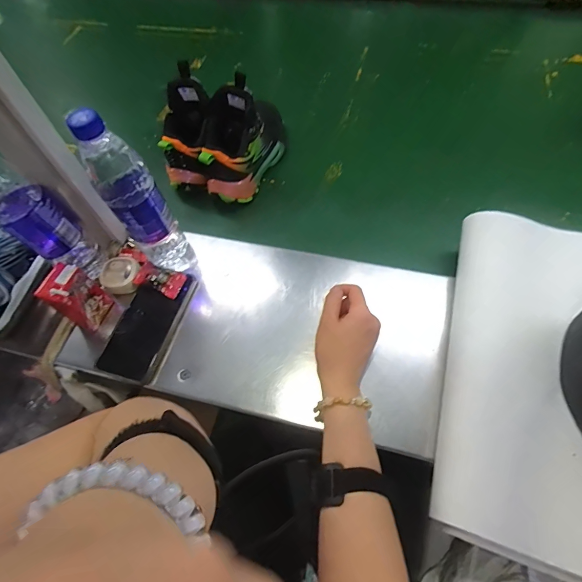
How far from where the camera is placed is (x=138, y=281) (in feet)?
1.68

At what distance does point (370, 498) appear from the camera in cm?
32.7

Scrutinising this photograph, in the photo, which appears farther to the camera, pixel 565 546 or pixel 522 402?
pixel 522 402

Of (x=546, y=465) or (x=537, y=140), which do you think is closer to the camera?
(x=546, y=465)

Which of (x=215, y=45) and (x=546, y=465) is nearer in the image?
(x=546, y=465)

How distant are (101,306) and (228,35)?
2.333ft

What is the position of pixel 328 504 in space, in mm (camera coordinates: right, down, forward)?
(34, 191, 333)

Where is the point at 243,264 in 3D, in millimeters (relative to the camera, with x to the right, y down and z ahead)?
(-69, -39, 543)

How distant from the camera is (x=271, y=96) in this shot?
0.75 meters

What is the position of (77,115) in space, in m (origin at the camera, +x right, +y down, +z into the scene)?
(-0.202, -0.166, 0.352)

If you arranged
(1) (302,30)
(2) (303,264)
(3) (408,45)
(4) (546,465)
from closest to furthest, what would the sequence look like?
(4) (546,465) → (2) (303,264) → (3) (408,45) → (1) (302,30)

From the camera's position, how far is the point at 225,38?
2.775ft

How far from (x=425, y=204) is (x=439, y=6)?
0.52 metres

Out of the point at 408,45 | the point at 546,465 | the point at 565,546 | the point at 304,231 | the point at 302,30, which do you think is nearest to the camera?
the point at 565,546

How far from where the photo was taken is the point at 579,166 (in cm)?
62.8

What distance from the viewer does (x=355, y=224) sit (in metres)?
0.63

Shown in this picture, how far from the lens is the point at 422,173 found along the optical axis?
0.65 metres

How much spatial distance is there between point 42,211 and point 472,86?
78.4 cm

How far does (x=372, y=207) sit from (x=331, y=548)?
19.38 inches

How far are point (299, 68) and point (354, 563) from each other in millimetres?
858

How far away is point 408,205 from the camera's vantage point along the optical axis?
0.63 m

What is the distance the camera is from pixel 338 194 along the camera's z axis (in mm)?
634

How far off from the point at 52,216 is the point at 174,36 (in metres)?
0.72
